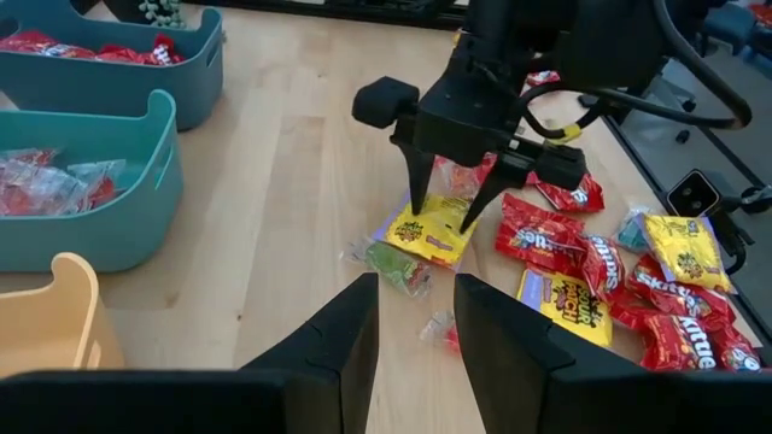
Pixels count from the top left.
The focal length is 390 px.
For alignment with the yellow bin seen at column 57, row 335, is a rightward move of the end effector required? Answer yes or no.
no

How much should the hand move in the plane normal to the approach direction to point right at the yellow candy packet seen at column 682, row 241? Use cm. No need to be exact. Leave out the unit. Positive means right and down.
[26, 8]

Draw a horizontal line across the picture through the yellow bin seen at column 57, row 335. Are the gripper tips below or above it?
above

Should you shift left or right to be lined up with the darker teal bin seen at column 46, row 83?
left

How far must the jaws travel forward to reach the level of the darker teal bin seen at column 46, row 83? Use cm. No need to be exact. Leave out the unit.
27

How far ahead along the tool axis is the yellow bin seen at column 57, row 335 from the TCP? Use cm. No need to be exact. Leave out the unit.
10

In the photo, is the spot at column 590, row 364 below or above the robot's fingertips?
below

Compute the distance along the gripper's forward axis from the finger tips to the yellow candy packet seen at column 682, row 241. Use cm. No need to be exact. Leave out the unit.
23

